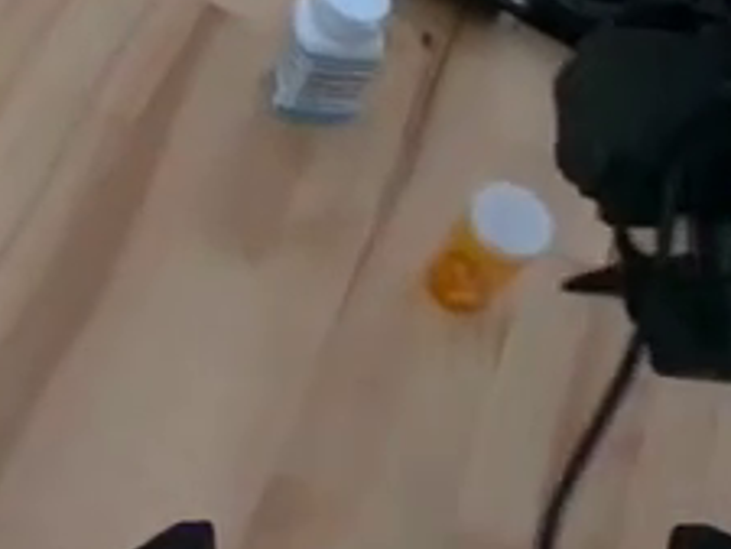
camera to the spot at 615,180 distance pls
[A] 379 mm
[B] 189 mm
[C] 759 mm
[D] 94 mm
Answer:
[A] 379 mm
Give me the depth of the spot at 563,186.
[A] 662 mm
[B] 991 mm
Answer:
[A] 662 mm
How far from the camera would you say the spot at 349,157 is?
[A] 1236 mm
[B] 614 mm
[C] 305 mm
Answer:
[B] 614 mm
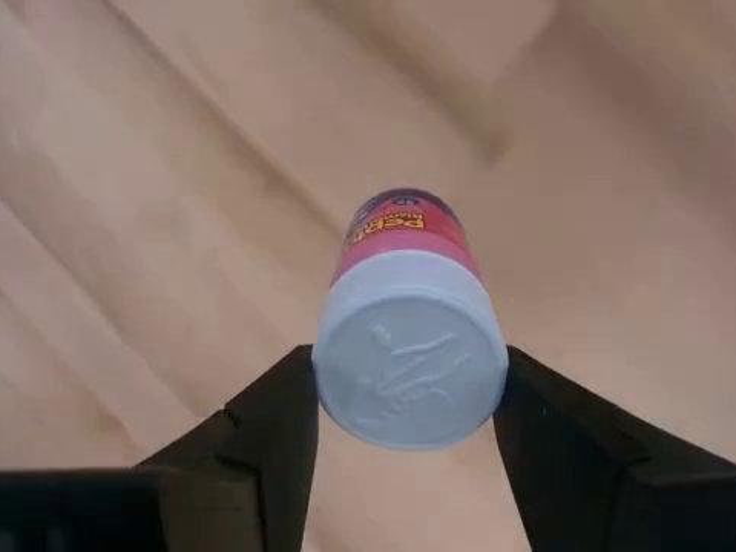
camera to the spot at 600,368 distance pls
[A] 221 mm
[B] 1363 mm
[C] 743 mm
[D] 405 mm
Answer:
[A] 221 mm
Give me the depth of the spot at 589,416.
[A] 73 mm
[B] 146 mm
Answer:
[A] 73 mm
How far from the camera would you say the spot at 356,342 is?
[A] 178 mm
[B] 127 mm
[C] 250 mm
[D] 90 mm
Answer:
[D] 90 mm
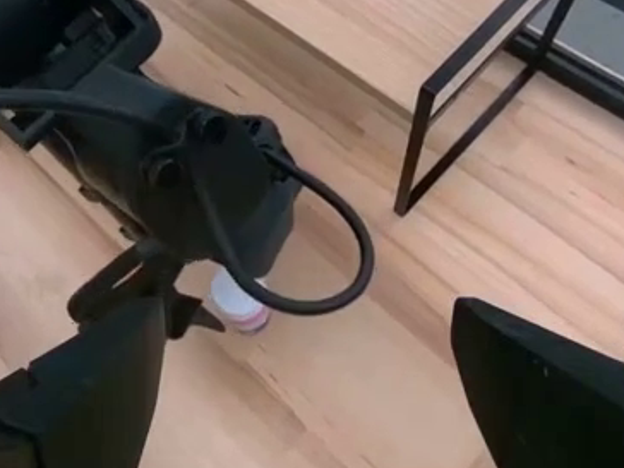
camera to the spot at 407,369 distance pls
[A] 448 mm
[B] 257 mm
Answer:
[A] 448 mm
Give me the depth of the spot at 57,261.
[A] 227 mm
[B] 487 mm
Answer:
[B] 487 mm
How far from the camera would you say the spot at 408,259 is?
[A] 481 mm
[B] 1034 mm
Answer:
[A] 481 mm
